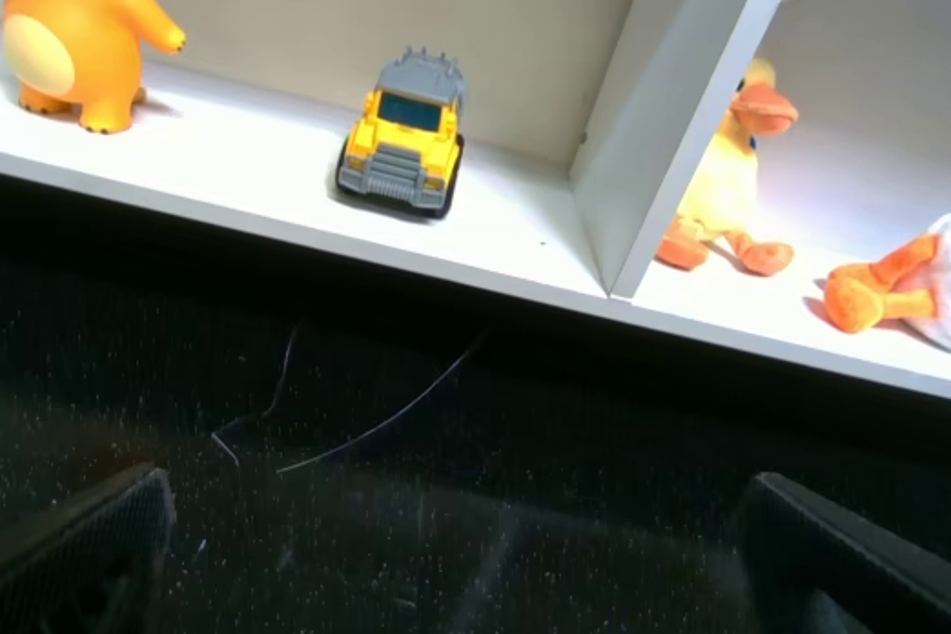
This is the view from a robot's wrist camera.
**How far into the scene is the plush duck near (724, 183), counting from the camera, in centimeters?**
34.2 centimeters

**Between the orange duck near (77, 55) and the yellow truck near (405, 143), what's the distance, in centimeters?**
17.0 centimeters

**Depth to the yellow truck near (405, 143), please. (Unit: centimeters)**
29.3 centimeters

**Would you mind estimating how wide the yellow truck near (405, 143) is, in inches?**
2.1 inches

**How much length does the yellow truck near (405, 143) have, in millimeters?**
76 millimeters

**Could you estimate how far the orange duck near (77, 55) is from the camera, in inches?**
11.6 inches

